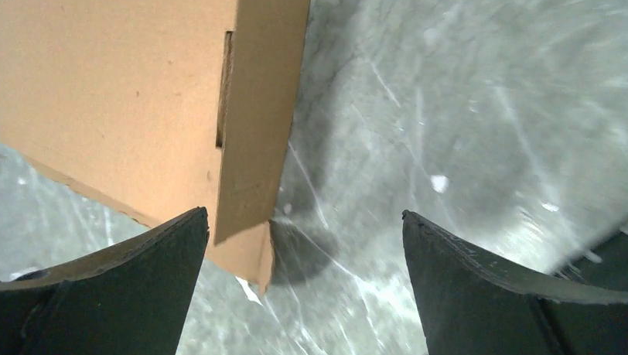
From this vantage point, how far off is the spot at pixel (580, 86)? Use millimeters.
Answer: Roughly 154 millimeters from the viewpoint.
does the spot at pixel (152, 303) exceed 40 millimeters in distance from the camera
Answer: Yes.
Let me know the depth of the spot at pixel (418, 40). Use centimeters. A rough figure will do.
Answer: It's roughly 18 centimeters from the lens.
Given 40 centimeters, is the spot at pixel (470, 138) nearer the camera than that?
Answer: Yes.
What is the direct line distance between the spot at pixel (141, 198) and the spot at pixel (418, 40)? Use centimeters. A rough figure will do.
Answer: Estimated: 19 centimeters.
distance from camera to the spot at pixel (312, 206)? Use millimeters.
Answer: The depth is 233 millimeters.
